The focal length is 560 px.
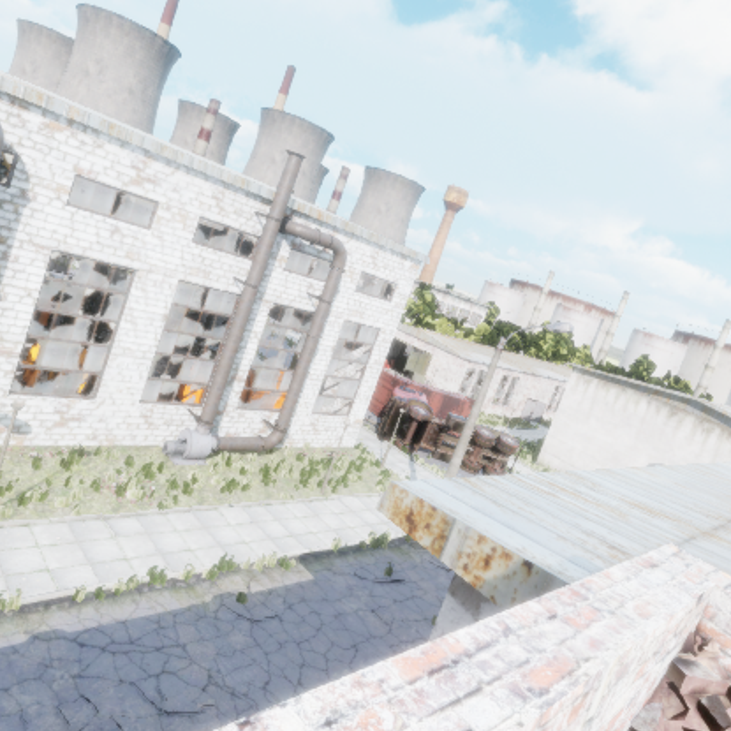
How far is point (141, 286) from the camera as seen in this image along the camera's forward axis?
20.4 m

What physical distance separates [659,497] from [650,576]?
17.6ft

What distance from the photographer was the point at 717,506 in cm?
802

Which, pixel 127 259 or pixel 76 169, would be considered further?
pixel 127 259

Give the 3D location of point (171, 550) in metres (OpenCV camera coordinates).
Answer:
(-5.75, 5.39, 17.26)

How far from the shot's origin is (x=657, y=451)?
37366mm

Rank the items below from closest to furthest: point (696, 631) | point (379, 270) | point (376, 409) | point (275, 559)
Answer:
point (696, 631) < point (275, 559) < point (379, 270) < point (376, 409)

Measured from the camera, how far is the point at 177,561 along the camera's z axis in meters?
16.9

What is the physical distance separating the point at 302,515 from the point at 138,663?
9638 mm

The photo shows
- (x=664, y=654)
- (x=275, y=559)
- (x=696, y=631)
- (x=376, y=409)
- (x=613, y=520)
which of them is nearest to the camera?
(x=664, y=654)

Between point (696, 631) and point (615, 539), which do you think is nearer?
point (696, 631)

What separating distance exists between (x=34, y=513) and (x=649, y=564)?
58.4 ft

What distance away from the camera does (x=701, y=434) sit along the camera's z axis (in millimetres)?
35739

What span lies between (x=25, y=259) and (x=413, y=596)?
16673 mm

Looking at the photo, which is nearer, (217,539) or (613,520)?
(613,520)

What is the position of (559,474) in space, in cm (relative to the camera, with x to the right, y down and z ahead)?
(238, 131, 706)

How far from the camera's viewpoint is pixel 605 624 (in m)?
2.11

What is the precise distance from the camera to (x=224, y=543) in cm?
1860

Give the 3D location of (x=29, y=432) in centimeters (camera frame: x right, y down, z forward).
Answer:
(-1165, 223, 1979)

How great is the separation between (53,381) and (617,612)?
25.2 meters

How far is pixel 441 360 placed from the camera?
51.1 m

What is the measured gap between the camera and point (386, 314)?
2979 cm

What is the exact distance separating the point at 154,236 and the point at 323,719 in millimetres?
20925
